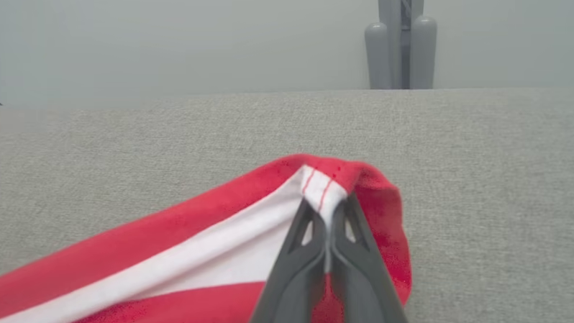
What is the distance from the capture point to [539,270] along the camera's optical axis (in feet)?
0.55

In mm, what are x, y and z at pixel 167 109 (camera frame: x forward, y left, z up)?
(343, 110, 48)

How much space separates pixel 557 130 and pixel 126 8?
0.67m

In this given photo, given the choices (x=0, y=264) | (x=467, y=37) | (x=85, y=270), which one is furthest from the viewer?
(x=467, y=37)

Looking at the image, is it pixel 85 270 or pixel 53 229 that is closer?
pixel 85 270

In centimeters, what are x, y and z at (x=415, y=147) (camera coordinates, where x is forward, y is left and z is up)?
(23.7, -8.7, 0.9)

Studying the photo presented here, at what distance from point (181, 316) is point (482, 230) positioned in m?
0.16

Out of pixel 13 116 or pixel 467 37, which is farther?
pixel 467 37

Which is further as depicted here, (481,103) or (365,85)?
(365,85)

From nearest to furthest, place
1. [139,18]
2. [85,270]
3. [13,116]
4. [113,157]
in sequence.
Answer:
[85,270], [113,157], [13,116], [139,18]

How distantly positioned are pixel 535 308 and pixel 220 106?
273 mm

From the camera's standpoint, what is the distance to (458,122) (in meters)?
0.24

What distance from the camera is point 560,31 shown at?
495 millimetres

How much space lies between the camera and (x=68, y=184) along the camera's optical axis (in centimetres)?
29.2

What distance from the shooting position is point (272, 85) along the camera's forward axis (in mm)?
705

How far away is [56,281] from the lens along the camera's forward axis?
220 millimetres

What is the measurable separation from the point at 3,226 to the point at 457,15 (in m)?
0.60

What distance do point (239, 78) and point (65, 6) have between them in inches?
13.02

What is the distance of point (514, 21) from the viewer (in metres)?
0.50

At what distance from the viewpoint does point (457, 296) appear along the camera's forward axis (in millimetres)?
170

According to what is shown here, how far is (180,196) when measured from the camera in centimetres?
25.3

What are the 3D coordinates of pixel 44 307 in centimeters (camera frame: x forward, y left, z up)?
(21.2, 13.4, -8.0)

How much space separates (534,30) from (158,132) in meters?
0.56
